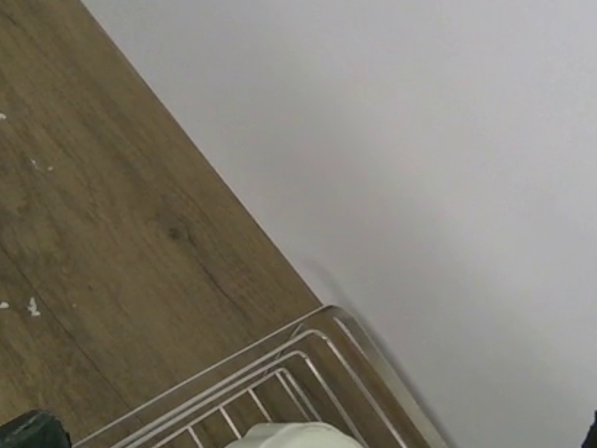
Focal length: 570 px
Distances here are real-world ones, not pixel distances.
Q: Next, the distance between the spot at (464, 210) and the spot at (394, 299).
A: I'd say 11.7 cm.
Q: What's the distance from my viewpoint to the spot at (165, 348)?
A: 45.9 cm.
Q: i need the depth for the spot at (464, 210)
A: 45.1 cm or so.
